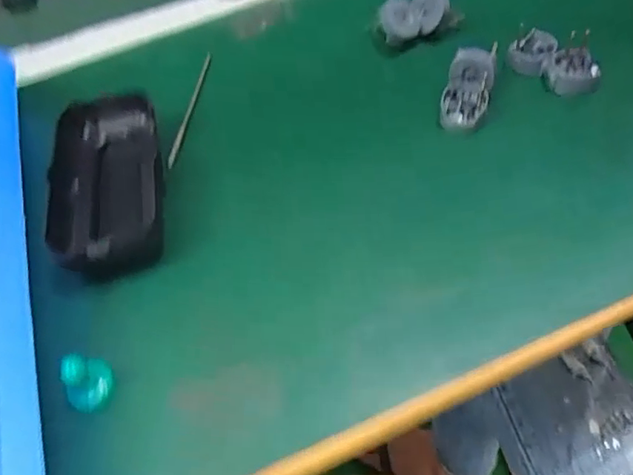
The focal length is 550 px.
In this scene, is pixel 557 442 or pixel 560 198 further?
pixel 560 198

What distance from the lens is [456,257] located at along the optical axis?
0.521 m

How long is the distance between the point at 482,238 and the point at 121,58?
13.72 inches

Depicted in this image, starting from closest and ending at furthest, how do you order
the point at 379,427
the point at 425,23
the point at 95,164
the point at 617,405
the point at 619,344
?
the point at 379,427 → the point at 95,164 → the point at 425,23 → the point at 617,405 → the point at 619,344

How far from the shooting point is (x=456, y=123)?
0.297m

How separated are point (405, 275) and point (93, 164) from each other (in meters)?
0.303

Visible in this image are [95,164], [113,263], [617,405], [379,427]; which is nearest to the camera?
[379,427]

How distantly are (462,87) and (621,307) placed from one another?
14.5 centimetres

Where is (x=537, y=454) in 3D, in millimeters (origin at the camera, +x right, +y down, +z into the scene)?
(157, 155, 391)

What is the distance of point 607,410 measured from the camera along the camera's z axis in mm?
376

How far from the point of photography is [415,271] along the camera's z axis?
1.681 ft

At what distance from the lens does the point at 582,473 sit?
0.352m

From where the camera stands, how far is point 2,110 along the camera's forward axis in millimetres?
313

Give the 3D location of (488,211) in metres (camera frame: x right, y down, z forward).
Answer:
(0.160, -0.024, 0.504)

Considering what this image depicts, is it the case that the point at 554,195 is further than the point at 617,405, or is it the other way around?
the point at 554,195

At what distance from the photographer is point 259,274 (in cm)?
45.7

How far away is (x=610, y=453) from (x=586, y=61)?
250 mm

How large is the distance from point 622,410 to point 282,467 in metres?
0.280

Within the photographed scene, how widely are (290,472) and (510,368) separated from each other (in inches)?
3.80

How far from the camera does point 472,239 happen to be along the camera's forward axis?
516mm

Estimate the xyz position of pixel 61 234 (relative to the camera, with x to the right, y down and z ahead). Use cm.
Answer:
(-11.7, -0.1, 25.6)

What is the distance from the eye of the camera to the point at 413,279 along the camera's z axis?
515mm

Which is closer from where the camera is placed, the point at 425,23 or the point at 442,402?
the point at 442,402
